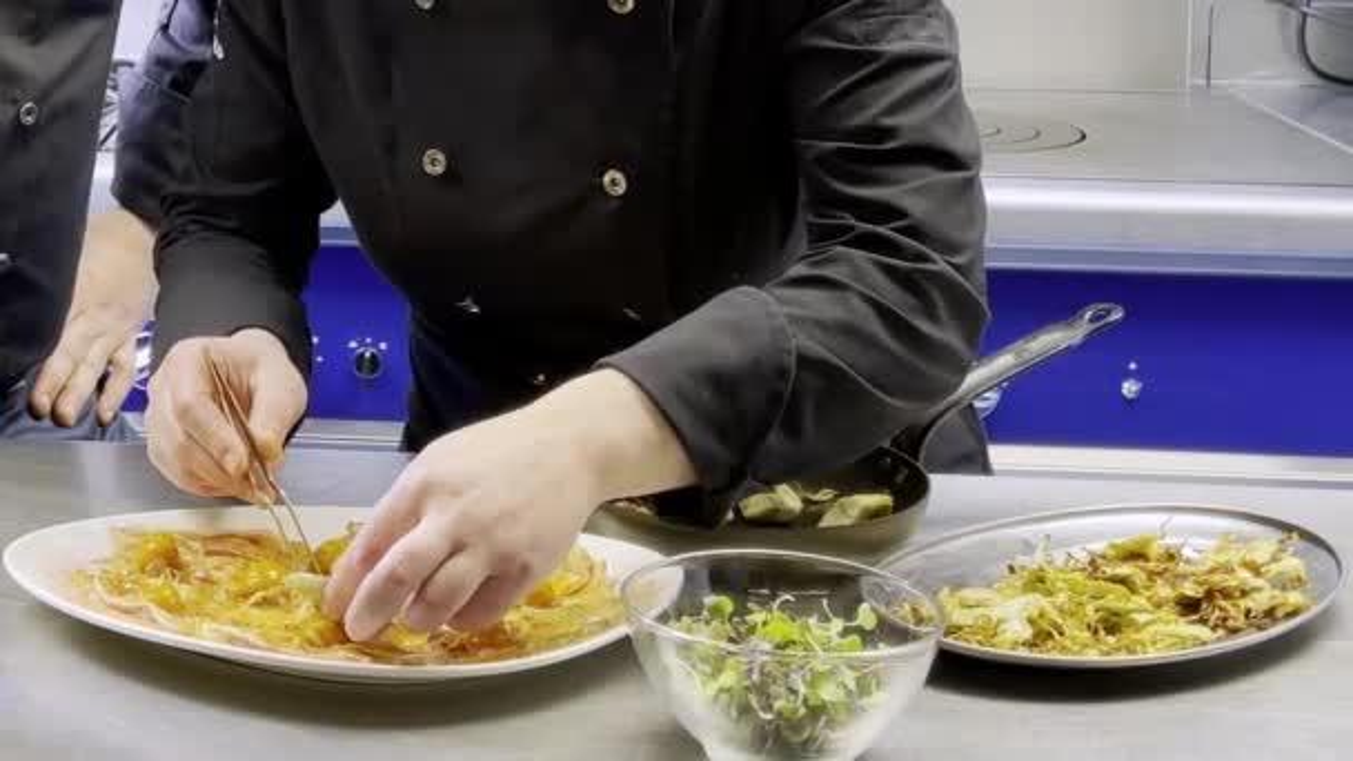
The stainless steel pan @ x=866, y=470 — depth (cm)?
178.5 centimetres

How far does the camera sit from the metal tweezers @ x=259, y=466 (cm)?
170.0 centimetres

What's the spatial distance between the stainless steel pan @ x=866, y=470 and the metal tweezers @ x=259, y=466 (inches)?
14.9 inches

